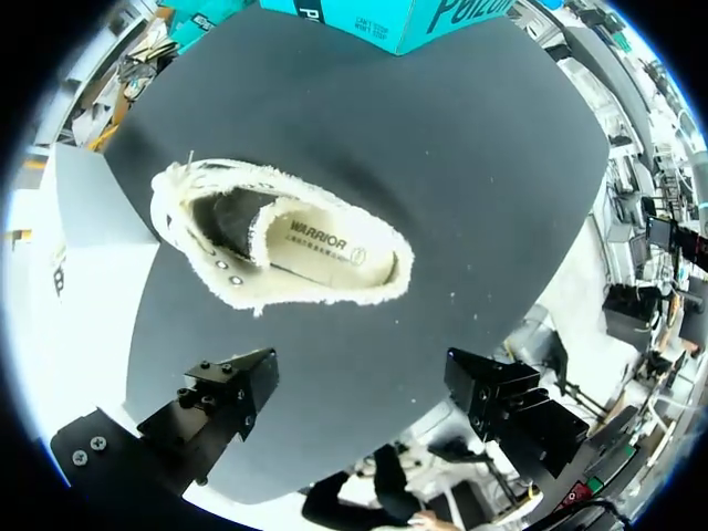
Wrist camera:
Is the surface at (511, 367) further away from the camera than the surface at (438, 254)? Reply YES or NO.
NO
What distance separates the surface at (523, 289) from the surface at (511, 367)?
approx. 22.8 cm
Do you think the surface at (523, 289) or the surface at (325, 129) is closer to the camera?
the surface at (325, 129)
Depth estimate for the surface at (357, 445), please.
approx. 25.2 cm
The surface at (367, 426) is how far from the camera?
approx. 24.8 cm
